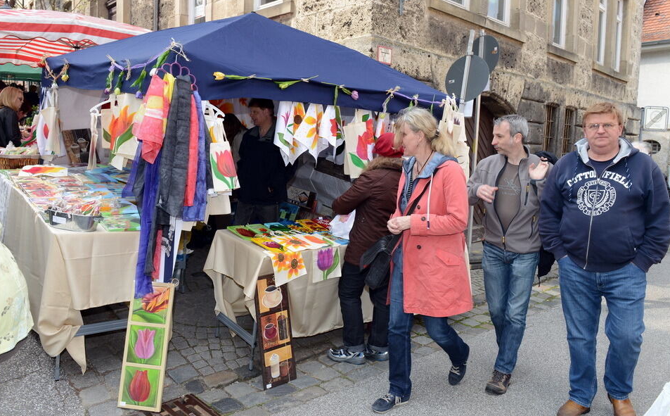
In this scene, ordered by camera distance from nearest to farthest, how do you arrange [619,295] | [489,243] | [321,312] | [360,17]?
1. [619,295]
2. [489,243]
3. [321,312]
4. [360,17]

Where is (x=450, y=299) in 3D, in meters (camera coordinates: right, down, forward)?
(0.67, 0.53, 3.09)

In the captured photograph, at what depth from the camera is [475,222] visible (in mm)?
9677

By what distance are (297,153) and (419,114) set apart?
1.38 m

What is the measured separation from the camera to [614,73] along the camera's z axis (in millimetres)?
12696

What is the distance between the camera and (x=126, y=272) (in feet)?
11.8

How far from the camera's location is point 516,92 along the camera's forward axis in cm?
920

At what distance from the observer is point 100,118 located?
443 cm

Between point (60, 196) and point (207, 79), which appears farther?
point (60, 196)

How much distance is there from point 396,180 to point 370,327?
1.45 metres

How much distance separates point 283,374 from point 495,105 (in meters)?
6.93

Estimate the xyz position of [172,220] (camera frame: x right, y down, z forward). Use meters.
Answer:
(-1.02, 0.08, 3.35)

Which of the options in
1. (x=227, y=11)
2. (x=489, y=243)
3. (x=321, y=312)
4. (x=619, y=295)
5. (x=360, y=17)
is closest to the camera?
(x=619, y=295)

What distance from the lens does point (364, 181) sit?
148 inches

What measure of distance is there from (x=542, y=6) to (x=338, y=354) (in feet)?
27.2

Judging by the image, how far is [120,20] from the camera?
35.7 ft

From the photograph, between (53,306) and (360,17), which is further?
(360,17)

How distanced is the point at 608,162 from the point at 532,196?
0.54 metres

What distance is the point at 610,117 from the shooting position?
9.49ft

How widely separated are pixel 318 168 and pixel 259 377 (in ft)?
9.88

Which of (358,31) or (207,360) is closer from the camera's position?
(207,360)

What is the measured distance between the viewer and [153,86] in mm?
3175

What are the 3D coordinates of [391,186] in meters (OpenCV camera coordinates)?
(0.40, -0.15, 3.75)
